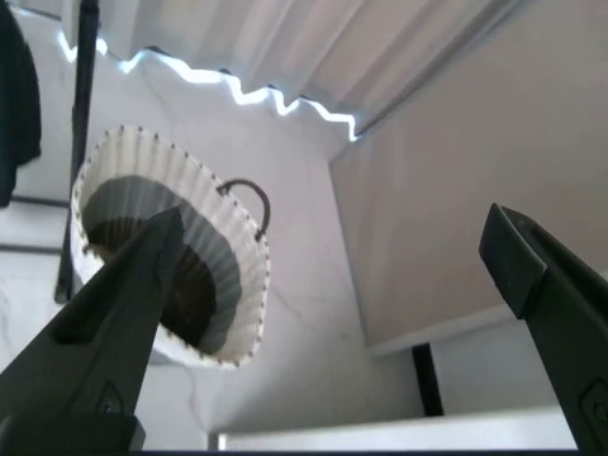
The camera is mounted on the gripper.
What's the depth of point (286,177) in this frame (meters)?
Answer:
Roughly 1.60 m.
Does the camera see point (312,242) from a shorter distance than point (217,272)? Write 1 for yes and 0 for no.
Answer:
0
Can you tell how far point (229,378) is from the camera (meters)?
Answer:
Roughly 1.16 m.
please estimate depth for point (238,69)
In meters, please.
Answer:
Roughly 1.62 m.
